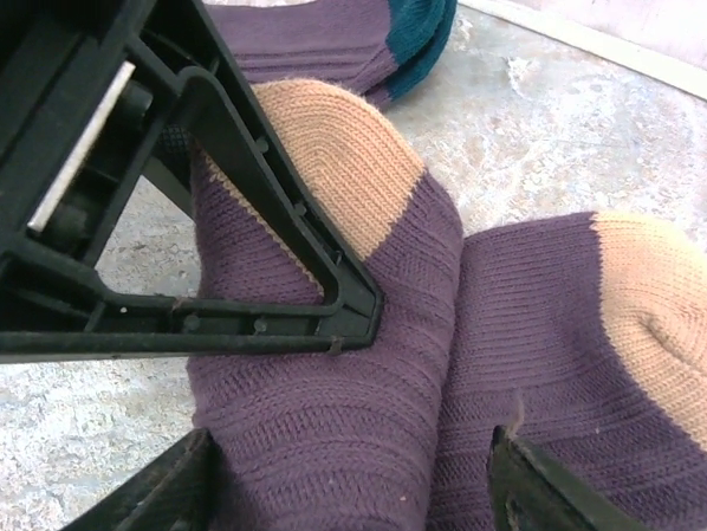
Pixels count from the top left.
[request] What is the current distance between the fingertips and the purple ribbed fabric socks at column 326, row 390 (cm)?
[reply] It measures 1.5 centimetres.
